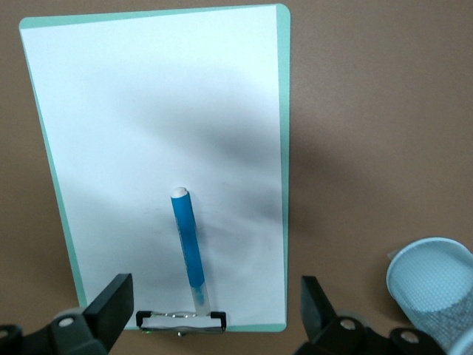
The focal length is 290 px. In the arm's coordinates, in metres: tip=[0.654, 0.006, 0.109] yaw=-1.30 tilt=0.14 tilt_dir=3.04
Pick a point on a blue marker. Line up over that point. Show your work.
Blue marker: at (179, 196)
Going straight down, the gripper lands at: (231, 213)
Offset right in the image: about -0.045 m
Offset up in the image: about 0.021 m
Image right, in the arm's axes = (cos(yaw), sin(yaw)) = (cos(-1.30), sin(-1.30)) = (0.267, -0.964)
Image up, in the arm's axes = (-sin(yaw), cos(yaw)) = (0.964, 0.267)
Move = offset right * image right + offset up * image up = -0.045 * (0.267, -0.964) + 0.021 * (0.964, 0.267) = (0.008, 0.049) m
Goal = tip + move = (0.654, 0.006) + (0.008, 0.049) = (0.662, 0.055) m
Distance to move = sqrt(0.008^2 + 0.049^2) = 0.050 m
Lined up already (within 0.02 m)? 0.050 >= 0.02, so no
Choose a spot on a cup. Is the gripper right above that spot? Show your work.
Cup: at (439, 270)
Going straight down, the gripper lands at: (231, 213)
Offset right in the image: about 0.197 m
Offset up in the image: about -0.055 m
Image right, in the arm's axes = (cos(yaw), sin(yaw)) = (cos(-1.30), sin(-1.30)) = (0.267, -0.964)
Image up, in the arm's axes = (-sin(yaw), cos(yaw)) = (0.964, 0.267)
Move = offset right * image right + offset up * image up = 0.197 * (0.267, -0.964) + (-0.055) * (0.964, 0.267) = (0.000, -0.205) m
Goal = tip + move = (0.654, 0.006) + (0.000, -0.205) = (0.654, -0.199) m
Distance to move = sqrt(0.000^2 + (-0.205)^2) = 0.205 m
Lined up (within 0.02 m)? 0.205 >= 0.02, so no
